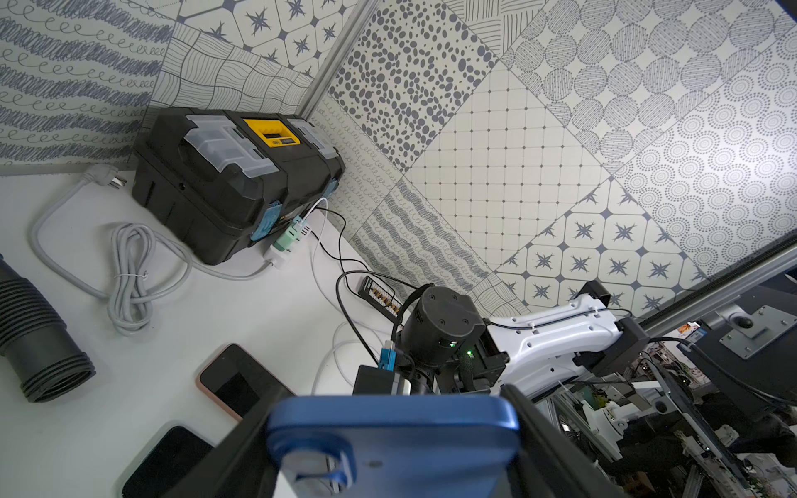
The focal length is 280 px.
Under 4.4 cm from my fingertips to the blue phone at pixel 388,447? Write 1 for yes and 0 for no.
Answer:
1
